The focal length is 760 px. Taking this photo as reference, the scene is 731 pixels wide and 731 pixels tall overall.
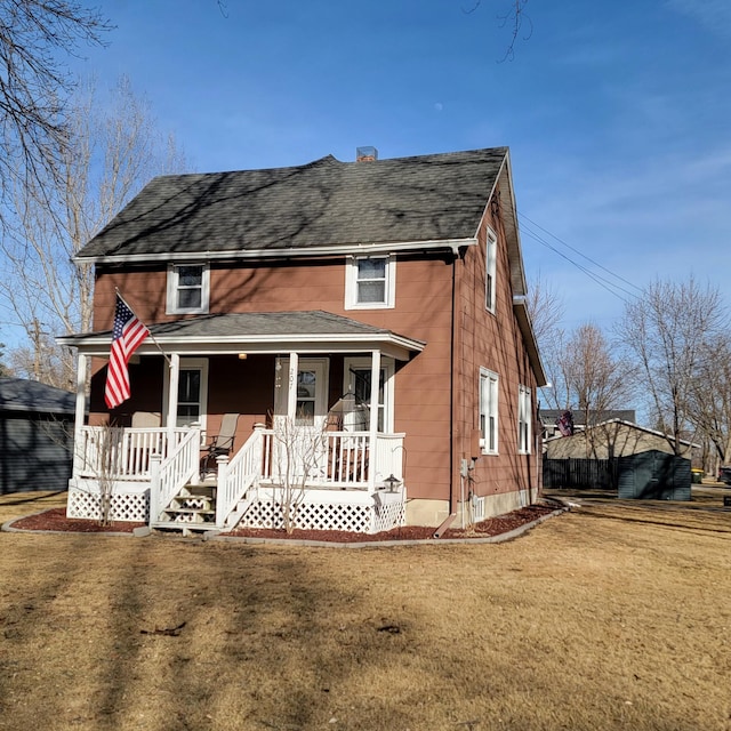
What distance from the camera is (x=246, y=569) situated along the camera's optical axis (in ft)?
27.8

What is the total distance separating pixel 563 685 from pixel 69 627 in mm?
3797

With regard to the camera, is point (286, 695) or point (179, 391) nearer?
point (286, 695)

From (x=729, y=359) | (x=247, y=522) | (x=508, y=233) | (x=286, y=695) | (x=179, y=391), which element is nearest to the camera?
(x=286, y=695)

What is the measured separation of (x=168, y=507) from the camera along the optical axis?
38.3 ft

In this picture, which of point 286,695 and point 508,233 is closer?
point 286,695

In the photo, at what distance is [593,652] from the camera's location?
5.68 metres

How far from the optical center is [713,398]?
46.1 meters

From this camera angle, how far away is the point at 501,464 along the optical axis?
16.5 metres

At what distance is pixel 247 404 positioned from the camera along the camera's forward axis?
14148 millimetres

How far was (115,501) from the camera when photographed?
41.2ft

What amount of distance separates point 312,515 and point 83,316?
18310 millimetres

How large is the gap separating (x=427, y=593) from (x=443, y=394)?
596 centimetres

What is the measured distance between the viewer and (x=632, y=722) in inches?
173

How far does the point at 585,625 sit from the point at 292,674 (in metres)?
2.70

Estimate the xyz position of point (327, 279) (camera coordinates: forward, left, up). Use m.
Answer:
(14.11, 0.71, 1.59)

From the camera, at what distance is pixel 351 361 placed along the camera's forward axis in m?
13.8

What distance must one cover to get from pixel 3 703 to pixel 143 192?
48.3 ft

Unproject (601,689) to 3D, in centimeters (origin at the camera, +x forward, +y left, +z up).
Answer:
(491, -152, -208)

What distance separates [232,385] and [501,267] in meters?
6.65

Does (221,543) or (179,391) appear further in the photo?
(179,391)

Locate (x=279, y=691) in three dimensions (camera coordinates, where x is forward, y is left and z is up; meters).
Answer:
(4.78, 0.54, -2.04)

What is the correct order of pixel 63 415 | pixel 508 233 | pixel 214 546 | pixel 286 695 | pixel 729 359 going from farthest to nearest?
pixel 729 359 > pixel 63 415 > pixel 508 233 > pixel 214 546 > pixel 286 695
